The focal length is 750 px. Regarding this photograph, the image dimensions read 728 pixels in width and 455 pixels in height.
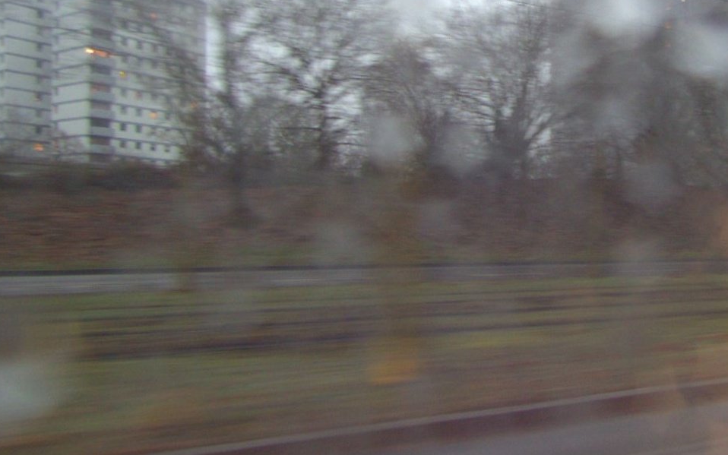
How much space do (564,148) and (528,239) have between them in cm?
873

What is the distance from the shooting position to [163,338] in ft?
26.6

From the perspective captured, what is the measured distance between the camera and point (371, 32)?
5.96 meters

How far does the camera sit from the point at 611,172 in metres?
41.0

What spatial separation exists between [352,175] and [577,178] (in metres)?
12.4

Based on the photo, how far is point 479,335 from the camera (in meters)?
8.17

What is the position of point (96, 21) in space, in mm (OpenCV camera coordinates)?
(-7676, -5790, 23421)

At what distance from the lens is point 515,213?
33166 mm

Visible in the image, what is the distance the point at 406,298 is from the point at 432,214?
25305 mm

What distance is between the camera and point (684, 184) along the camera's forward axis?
4171cm

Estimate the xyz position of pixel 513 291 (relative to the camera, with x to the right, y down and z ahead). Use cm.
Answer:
(262, 107, 1287)

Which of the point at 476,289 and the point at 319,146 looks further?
the point at 319,146

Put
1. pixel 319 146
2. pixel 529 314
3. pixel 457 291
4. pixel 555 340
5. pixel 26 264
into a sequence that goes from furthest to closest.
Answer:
pixel 319 146
pixel 26 264
pixel 457 291
pixel 529 314
pixel 555 340

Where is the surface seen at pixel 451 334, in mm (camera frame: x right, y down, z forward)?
(970, 1133, 8202)

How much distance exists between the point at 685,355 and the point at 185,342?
4952 mm

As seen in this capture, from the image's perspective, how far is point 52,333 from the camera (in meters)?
8.42

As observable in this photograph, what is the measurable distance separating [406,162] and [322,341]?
261cm

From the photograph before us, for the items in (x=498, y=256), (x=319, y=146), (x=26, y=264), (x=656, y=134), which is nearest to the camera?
(x=26, y=264)

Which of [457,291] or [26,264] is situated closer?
[457,291]

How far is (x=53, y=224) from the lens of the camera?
80.2ft

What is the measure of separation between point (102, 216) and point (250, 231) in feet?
14.7

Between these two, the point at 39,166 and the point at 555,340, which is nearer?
the point at 555,340

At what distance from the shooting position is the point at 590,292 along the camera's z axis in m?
12.8
